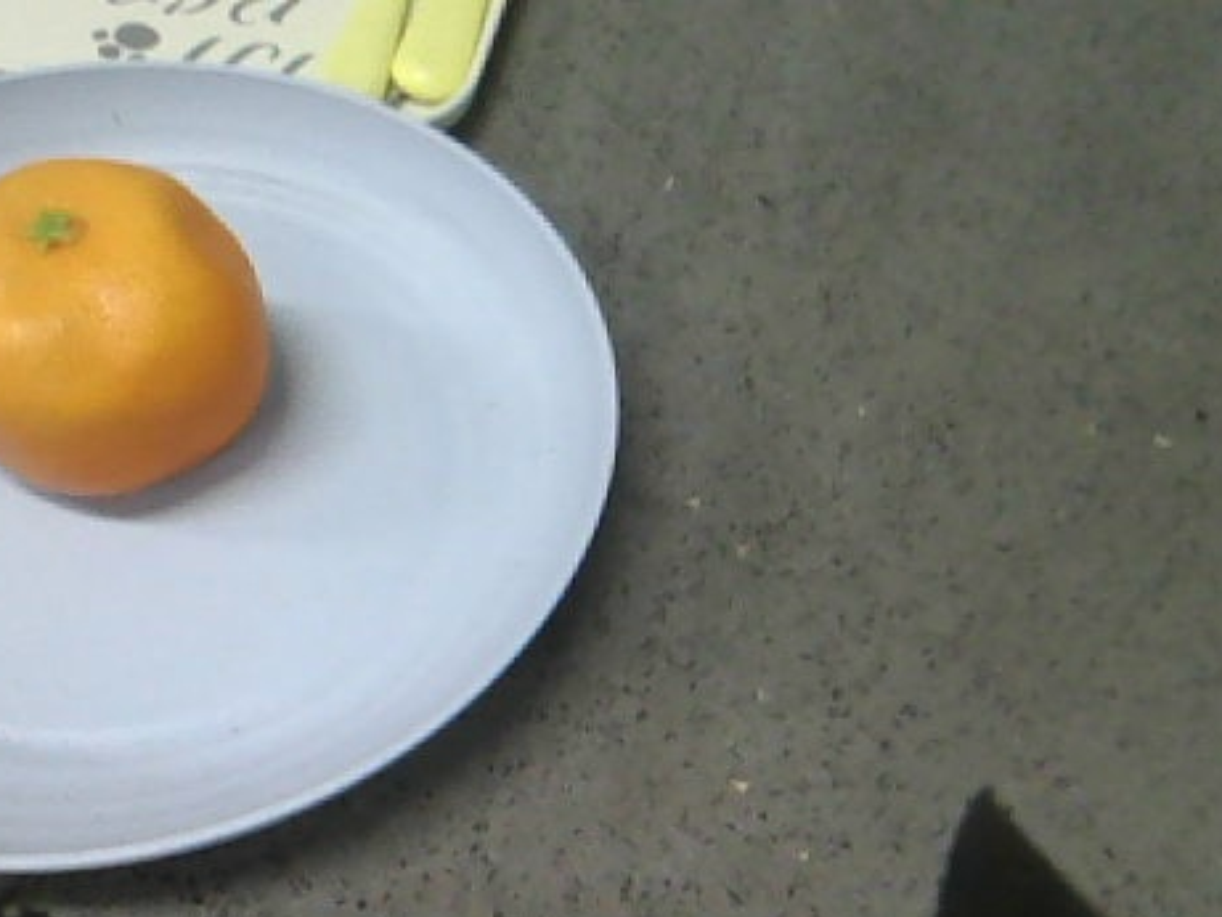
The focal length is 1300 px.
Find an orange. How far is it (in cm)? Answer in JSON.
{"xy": [91, 324], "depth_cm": 25.8}
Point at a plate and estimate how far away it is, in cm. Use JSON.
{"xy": [367, 584], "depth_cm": 29.0}
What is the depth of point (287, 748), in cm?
26.2
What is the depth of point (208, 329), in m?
0.270
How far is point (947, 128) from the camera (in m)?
0.383
